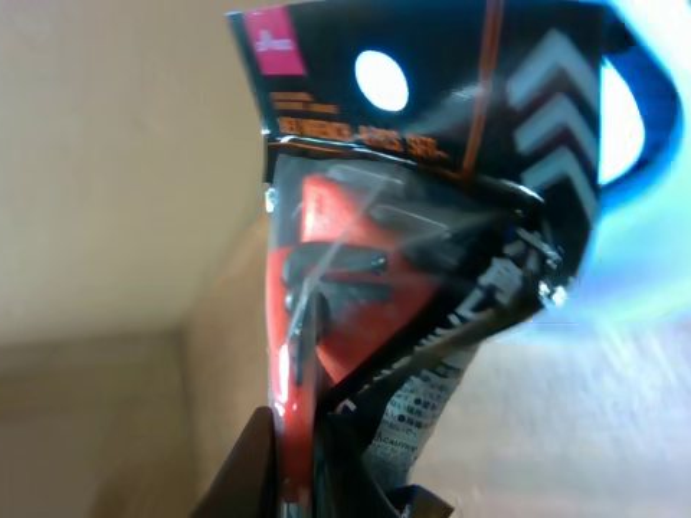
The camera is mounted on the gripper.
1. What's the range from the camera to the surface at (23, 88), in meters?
0.244 m
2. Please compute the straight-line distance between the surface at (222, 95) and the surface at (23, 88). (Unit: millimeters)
114 mm
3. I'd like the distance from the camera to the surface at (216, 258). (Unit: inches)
21.8 in
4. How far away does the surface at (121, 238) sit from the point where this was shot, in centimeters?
45.0 cm
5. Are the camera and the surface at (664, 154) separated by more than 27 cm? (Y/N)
N
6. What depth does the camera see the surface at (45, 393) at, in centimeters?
71.7 cm
